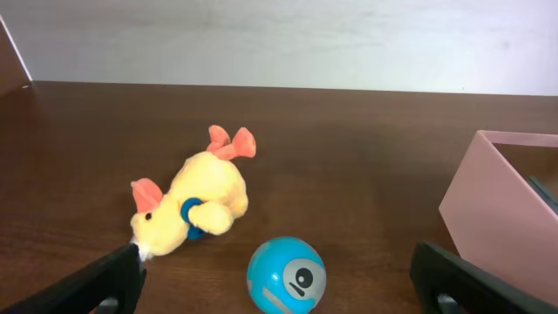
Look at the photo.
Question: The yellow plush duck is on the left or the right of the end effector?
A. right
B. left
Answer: B.

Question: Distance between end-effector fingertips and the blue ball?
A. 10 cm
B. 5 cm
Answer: A.

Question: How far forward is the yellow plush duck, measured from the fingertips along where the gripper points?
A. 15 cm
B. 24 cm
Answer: A.

